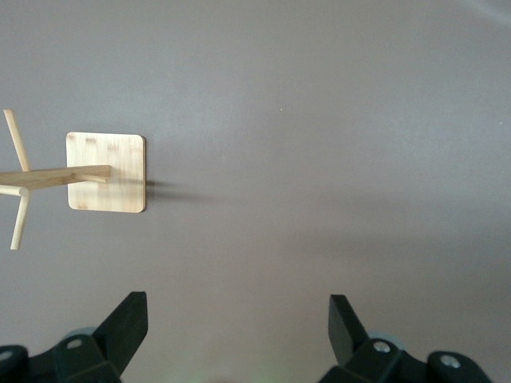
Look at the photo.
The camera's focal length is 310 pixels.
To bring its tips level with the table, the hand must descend 48.3 cm.
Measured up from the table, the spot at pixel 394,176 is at 0.0 cm.
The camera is 63.6 cm above the table.
